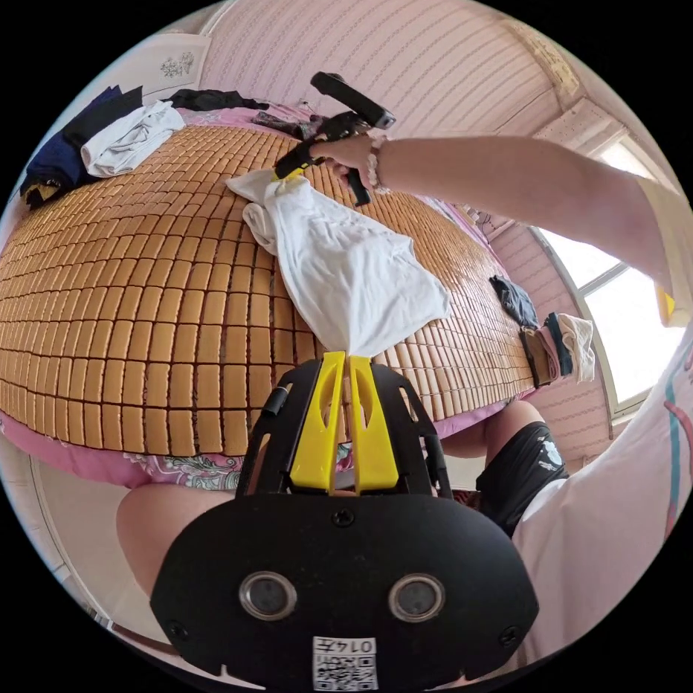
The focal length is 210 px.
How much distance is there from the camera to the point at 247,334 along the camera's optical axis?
181 millimetres

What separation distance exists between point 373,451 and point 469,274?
27.18 inches

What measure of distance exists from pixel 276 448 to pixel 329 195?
1.445 ft

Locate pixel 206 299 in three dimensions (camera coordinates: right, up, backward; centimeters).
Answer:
(-13.6, 4.6, -17.3)

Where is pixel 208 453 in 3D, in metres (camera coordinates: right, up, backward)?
(-0.109, -0.083, -0.130)

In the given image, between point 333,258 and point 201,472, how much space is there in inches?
10.31

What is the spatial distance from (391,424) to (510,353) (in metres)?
0.648

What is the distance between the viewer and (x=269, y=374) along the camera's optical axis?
6.90 inches

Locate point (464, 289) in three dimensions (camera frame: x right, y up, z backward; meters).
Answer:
(0.309, 0.151, -0.487)

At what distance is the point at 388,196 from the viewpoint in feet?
1.720

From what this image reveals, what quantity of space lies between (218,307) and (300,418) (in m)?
0.157

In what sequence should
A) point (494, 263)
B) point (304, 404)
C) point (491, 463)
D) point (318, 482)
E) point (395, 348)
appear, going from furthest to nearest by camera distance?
point (494, 263), point (491, 463), point (395, 348), point (304, 404), point (318, 482)

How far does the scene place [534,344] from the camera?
598 mm

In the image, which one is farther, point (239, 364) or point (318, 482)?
point (239, 364)

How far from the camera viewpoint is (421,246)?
1.526 feet

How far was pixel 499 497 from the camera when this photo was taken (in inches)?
9.89

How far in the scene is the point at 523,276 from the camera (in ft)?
4.231

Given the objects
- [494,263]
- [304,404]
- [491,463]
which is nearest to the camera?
[304,404]

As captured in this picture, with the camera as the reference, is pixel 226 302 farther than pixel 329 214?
No

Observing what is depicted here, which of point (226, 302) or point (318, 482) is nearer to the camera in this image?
point (318, 482)

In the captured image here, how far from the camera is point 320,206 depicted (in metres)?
0.289

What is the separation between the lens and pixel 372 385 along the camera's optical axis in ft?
0.316

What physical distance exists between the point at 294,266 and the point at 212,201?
0.581 ft
